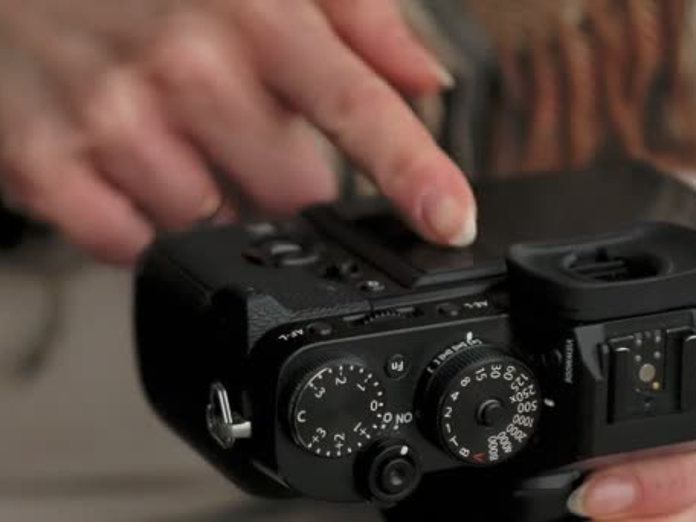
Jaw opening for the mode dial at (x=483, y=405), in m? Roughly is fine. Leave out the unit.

0.02

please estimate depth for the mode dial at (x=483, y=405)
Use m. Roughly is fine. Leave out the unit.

0.47

